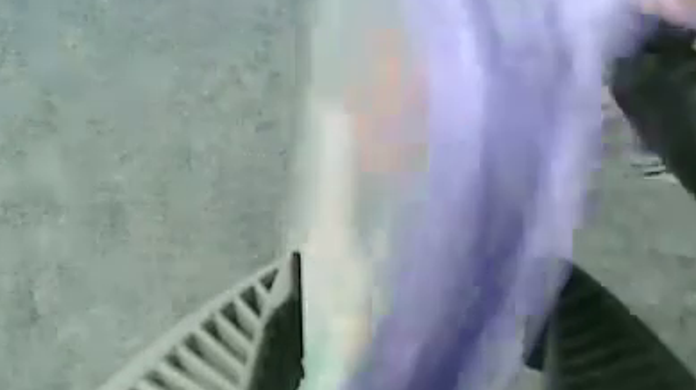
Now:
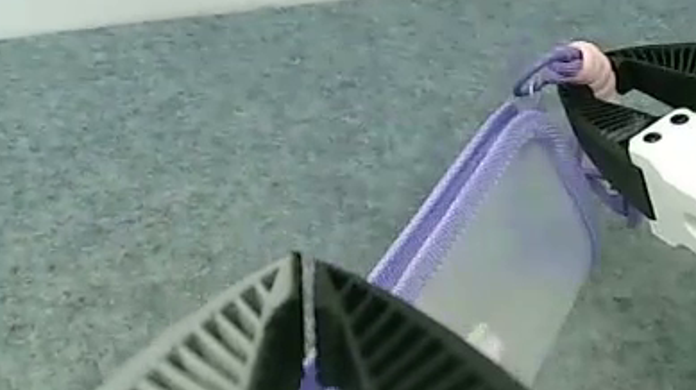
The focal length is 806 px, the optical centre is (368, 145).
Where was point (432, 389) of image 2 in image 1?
on the gripper
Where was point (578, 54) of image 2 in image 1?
out of view
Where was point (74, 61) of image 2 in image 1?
out of view
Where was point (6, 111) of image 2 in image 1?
out of view
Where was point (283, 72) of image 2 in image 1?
out of view
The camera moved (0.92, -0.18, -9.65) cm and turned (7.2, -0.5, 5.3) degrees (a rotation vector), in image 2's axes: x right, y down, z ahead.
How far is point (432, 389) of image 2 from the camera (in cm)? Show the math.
In image 1: it moves with the camera, so can't triangulate
Estimated depth ~ 10.0 cm
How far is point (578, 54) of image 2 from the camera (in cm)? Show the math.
In image 1: out of view, so can't triangulate
Estimated depth ~ 28.3 cm
